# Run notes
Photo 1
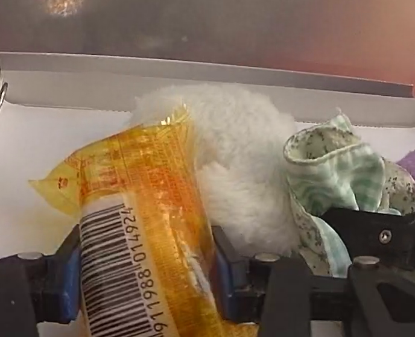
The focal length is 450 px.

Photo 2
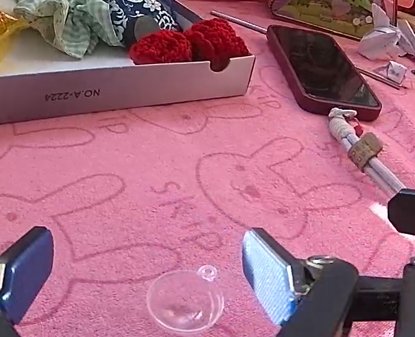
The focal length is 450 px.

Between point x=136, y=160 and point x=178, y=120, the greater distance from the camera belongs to point x=178, y=120.
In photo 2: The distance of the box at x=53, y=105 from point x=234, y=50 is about 145 mm.
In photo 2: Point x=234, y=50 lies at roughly 339 mm from the camera.
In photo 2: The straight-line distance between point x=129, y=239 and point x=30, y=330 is 68 mm.
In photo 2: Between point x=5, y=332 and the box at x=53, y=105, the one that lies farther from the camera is the box at x=53, y=105.
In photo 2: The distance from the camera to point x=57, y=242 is 203 mm.
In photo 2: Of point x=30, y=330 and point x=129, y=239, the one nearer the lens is point x=30, y=330.
